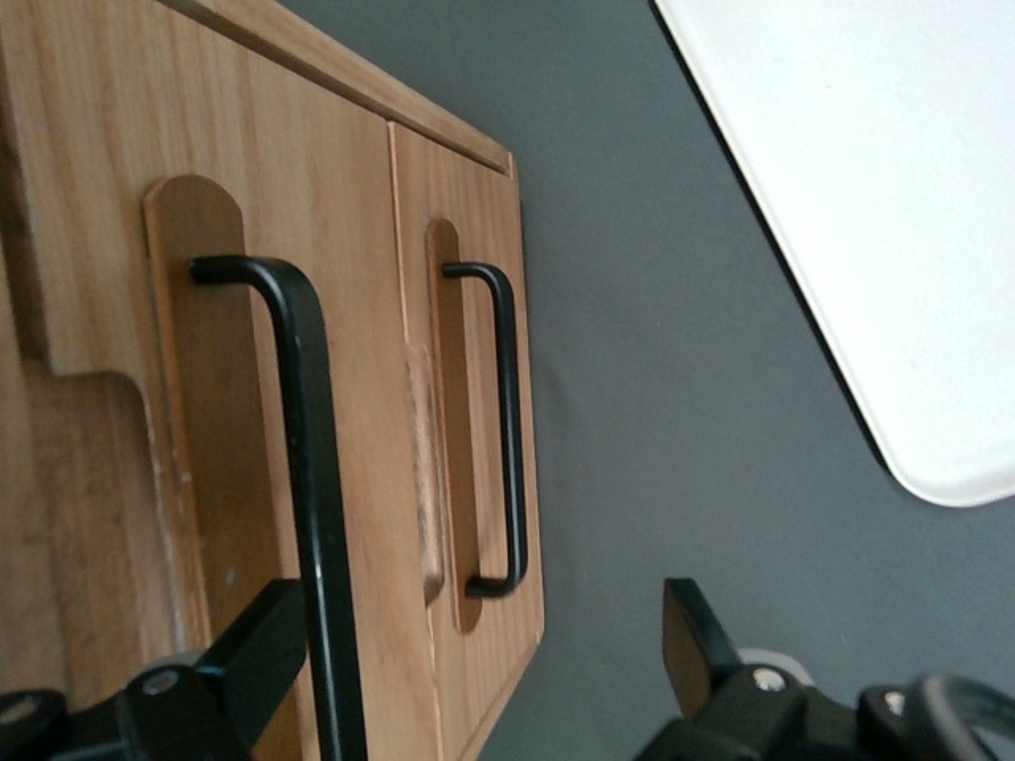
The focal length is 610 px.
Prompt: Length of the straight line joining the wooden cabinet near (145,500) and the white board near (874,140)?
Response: The vector from the wooden cabinet near (145,500) to the white board near (874,140) has a length of 0.391 metres.

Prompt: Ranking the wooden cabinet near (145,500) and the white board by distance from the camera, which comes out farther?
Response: Of the pair the wooden cabinet near (145,500) and the white board, the one farther out is the white board.

